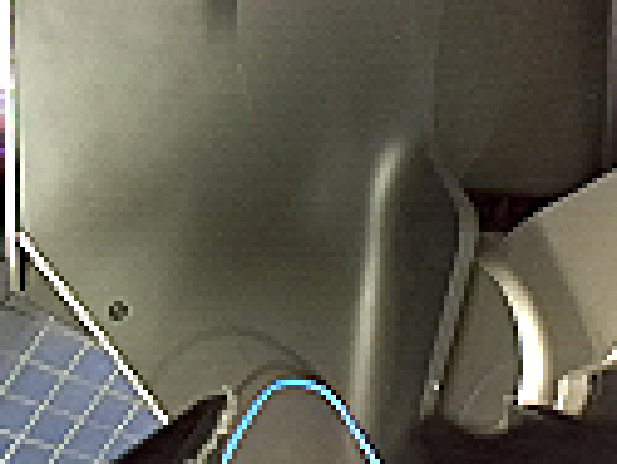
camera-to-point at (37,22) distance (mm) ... 190
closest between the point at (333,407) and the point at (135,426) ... point at (333,407)
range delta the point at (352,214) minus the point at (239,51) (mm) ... 36
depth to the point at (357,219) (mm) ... 263
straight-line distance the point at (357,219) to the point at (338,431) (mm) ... 141
